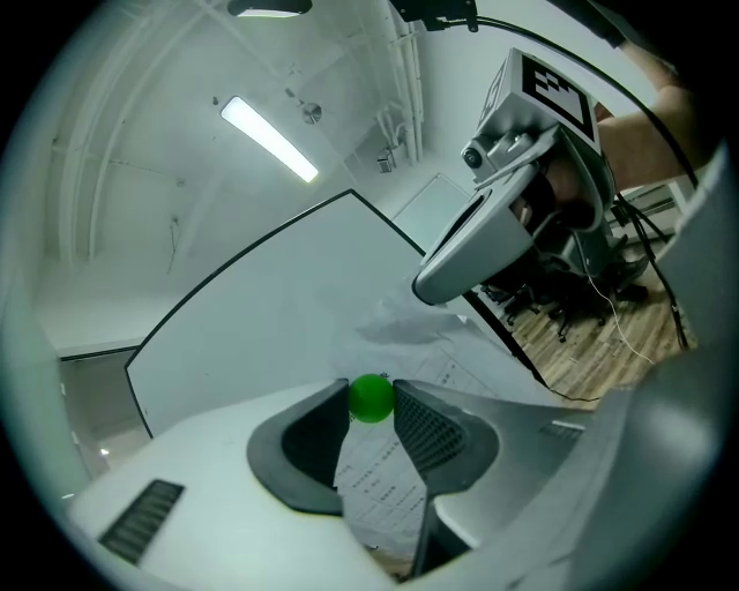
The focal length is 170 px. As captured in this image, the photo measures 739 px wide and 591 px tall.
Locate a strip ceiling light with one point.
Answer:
(269,139)

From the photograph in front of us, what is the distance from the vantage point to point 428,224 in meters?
2.624

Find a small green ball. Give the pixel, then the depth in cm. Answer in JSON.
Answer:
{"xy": [371, 397], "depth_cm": 10.7}

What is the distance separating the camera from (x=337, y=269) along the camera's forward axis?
0.518 m

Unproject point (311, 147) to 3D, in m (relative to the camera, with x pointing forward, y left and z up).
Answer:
(1.902, 0.789, 2.013)

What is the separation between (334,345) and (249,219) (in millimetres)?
2846

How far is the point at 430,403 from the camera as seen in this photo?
0.072 m

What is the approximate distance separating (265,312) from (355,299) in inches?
10.23

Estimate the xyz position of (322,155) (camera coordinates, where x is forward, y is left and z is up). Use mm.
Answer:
(2132, 682, 2056)

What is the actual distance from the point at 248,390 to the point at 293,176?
9.509 ft

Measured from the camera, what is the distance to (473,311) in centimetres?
52.0

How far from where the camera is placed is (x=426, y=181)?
2703mm

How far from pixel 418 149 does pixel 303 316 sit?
11.016ft

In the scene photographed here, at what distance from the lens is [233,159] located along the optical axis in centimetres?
144.6

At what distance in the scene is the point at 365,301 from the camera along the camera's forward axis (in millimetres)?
494

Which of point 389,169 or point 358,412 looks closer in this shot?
point 358,412

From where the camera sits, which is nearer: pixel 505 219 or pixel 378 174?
pixel 505 219

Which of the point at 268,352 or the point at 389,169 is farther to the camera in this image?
the point at 389,169

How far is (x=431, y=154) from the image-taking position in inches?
106.33
